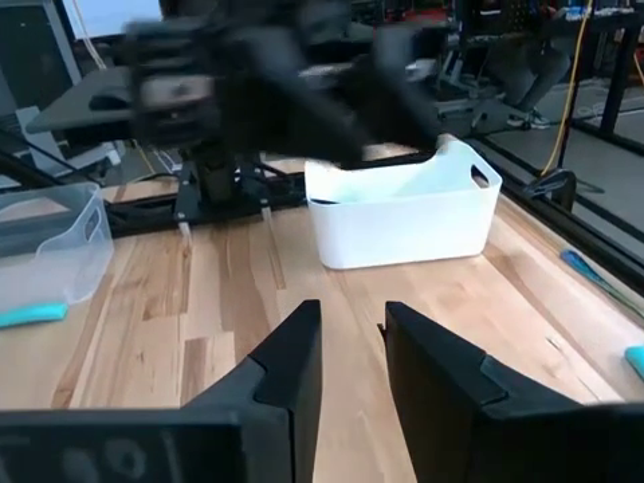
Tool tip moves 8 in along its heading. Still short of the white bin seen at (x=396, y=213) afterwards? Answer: Yes.
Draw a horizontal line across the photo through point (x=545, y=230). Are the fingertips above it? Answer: No.
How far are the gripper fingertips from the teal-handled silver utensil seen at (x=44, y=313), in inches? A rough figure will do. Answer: 17 in.
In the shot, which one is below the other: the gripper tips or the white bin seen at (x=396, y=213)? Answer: The gripper tips.
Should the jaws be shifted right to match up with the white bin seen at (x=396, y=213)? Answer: Yes.
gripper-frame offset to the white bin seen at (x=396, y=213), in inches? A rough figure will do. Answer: Right: 3 in, down: 3 in, forward: 12 in.
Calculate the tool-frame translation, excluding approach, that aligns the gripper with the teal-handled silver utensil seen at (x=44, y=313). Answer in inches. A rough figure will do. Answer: Left: 11 in, down: 6 in.
